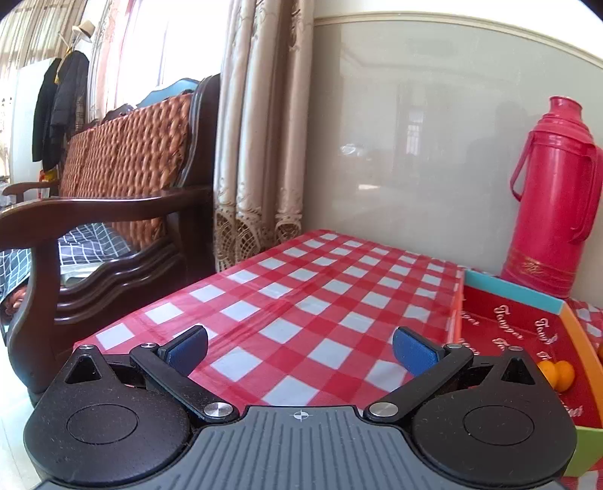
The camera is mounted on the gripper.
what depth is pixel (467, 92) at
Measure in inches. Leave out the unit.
16.6
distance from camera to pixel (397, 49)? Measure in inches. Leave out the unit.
18.3
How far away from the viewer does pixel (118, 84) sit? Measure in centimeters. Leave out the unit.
121.8
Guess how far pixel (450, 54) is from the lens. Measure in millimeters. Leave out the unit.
409
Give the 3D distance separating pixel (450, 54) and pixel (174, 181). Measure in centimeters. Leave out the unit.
72.8
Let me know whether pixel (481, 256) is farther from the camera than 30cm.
yes
